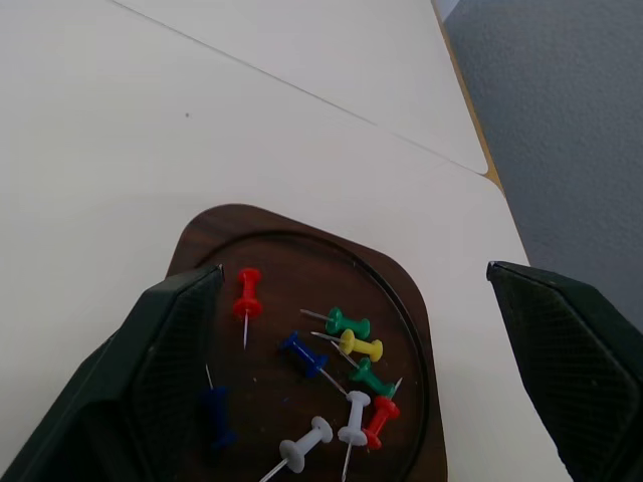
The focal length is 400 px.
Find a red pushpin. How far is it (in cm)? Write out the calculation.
Location: (246, 306)
Edge pixels: (233, 308), (261, 308)
Apparent size = 261 - 233 = 28 px
Actual size ≈ 1.0 cm
Depth = focal length · actual size / apparent size = 400 · 1.0 / 28 = 14.3 cm
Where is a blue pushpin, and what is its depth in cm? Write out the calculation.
Location: (315, 362)
Edge pixels: (288, 338), (346, 395)
Apparent size = √((346 - 288)² + (395 - 338)²) = 81 px
Actual size ≈ 3.3 cm
Depth = focal length · actual size / apparent size = 400 · 3.3 / 81 = 16.3 cm
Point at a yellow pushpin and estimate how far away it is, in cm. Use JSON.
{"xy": [349, 343], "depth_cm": 16.2}
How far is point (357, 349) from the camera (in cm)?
16.5
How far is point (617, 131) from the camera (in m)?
0.347
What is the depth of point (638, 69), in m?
0.331
